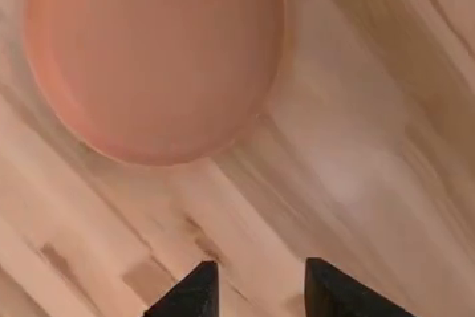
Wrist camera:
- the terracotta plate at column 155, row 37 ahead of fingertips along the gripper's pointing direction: 23 cm
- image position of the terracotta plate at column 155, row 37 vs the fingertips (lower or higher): Higher
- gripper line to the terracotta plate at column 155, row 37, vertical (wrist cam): 6 cm up
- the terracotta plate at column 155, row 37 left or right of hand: Left
